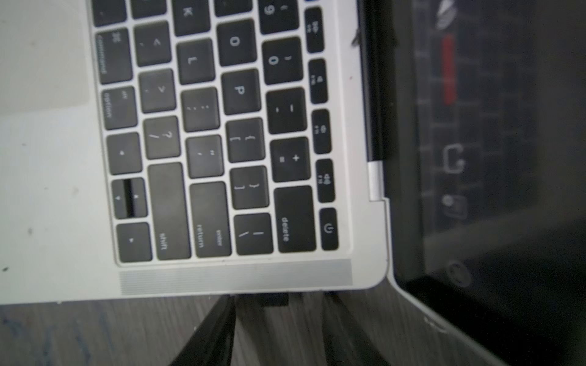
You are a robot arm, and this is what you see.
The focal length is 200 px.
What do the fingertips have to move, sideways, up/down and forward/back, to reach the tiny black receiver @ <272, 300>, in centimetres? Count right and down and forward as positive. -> (-0.5, -0.4, -0.2)
